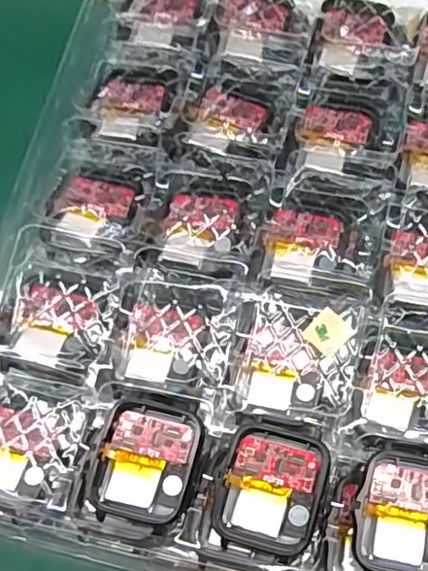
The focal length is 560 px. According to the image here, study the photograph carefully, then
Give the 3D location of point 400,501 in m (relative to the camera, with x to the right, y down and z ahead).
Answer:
(0.066, 0.077, 0.183)

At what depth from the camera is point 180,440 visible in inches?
8.22

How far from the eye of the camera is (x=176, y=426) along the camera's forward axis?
21.2 cm

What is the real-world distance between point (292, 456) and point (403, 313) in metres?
0.07

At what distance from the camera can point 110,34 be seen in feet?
1.00

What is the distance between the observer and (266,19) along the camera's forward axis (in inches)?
11.90

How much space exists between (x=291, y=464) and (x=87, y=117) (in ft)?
0.61

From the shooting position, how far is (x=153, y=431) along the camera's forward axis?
0.696 ft

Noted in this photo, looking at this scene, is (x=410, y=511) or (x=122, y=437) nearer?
(x=410, y=511)

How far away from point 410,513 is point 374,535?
16mm

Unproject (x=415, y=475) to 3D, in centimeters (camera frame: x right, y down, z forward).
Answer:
(7.3, 6.8, 18.6)

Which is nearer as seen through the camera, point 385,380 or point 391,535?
point 391,535

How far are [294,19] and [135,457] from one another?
0.733 ft

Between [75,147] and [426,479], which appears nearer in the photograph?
[426,479]

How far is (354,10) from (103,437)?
0.752 feet

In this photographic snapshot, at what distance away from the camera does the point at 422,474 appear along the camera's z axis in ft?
0.61

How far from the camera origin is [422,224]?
229mm

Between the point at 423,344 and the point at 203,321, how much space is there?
88mm

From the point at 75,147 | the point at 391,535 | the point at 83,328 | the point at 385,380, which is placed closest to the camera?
the point at 391,535

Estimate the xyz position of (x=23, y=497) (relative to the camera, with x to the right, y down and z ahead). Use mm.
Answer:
(-75, 85, 224)

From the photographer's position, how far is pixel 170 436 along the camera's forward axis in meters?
0.21

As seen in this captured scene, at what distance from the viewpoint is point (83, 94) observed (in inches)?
11.59

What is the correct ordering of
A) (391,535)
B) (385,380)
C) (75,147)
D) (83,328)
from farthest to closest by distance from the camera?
(75,147)
(83,328)
(385,380)
(391,535)
